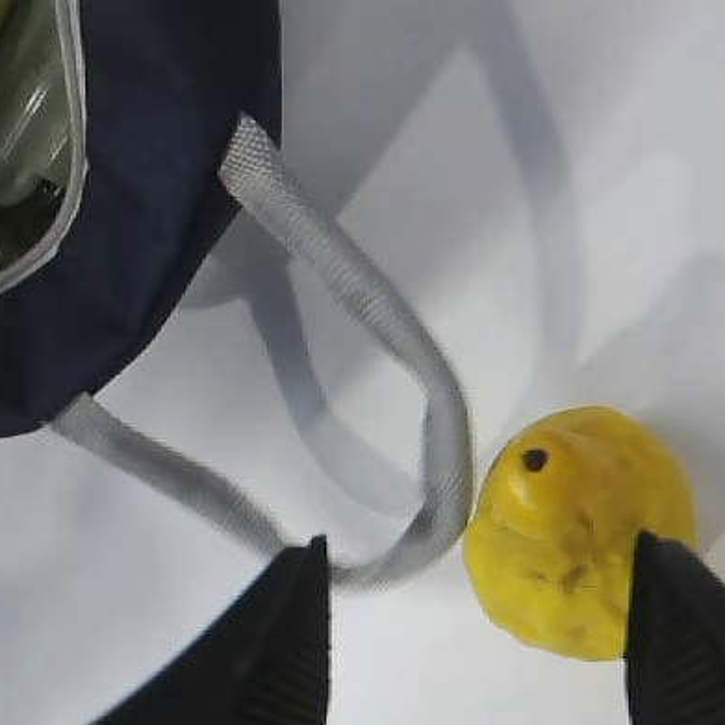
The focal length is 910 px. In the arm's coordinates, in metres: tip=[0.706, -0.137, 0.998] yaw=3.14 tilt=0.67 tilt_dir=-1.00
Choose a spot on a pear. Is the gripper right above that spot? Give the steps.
Pear: at (581, 529)
Going straight down, the gripper lands at: (695, 554)
Offset right in the image ≈ -0.019 m
Offset up in the image ≈ 0.009 m
Image right, in the arm's axes = (cos(yaw), sin(yaw)) = (cos(3.14), sin(3.14)) = (-1.000, 0.002)
Image up, in the arm's axes = (-sin(yaw), cos(yaw)) = (-0.002, -1.000)
Move = offset right × image right + offset up × image up = -0.019 × (-1.000, 0.002) + 0.009 × (-0.002, -1.000) = (0.019, -0.009) m
Goal = tip + move = (0.706, -0.137) + (0.019, -0.009) = (0.725, -0.146) m
Distance to move = √(0.019² + (-0.009)²) = 0.021 m
Lined up (within 0.02 m)? 0.021 ≥ 0.02, so no
